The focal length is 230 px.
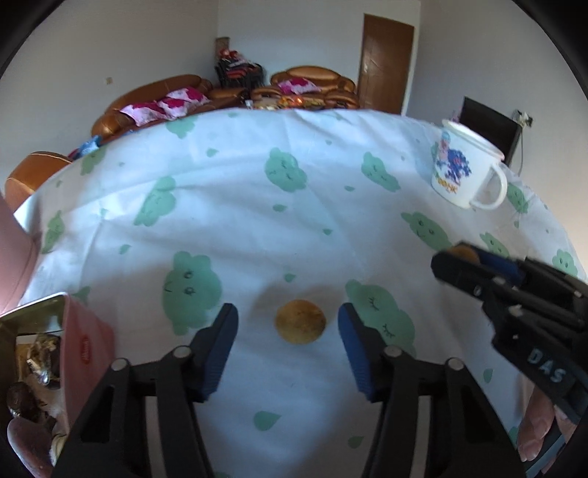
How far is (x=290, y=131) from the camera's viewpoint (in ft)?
0.81

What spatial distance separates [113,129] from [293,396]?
8.073 ft

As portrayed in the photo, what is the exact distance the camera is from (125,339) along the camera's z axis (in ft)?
0.37

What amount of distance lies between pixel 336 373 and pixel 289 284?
6.6 cm

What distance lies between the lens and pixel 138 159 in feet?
0.69

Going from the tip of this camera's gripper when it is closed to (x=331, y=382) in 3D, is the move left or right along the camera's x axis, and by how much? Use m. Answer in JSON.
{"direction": "right", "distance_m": 0.024}

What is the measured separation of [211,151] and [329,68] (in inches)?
158.99

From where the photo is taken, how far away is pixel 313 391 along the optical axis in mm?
104

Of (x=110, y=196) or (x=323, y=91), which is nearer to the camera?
(x=110, y=196)

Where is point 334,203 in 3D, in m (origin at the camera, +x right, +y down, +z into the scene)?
(0.045, -0.046, 0.212)

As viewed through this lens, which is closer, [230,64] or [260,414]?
[260,414]

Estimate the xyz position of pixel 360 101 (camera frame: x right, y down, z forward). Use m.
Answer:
(1.289, -2.648, 3.166)

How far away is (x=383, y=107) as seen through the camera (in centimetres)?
313.8

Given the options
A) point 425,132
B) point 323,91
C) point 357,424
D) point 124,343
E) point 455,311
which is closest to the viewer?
point 357,424

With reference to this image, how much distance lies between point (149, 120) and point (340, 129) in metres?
2.12

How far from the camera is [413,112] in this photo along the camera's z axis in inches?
109.48

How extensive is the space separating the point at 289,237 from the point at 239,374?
0.358ft

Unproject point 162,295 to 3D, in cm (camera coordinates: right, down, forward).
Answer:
(-8.8, 3.1, 13.9)

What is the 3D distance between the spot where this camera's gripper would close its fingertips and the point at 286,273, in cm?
3.1

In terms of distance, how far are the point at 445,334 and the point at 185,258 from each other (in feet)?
0.66

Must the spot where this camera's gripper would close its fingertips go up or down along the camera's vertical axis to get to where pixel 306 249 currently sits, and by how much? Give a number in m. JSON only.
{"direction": "up", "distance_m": 0.037}

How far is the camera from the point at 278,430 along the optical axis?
0.290ft

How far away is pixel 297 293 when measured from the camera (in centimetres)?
14.5

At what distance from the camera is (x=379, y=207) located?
0.21m

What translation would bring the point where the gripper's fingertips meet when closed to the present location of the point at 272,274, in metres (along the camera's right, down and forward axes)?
(-0.010, -0.019, 0.024)

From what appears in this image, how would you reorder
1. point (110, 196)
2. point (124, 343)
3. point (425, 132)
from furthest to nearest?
point (425, 132)
point (110, 196)
point (124, 343)

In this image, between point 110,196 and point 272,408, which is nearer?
point 272,408
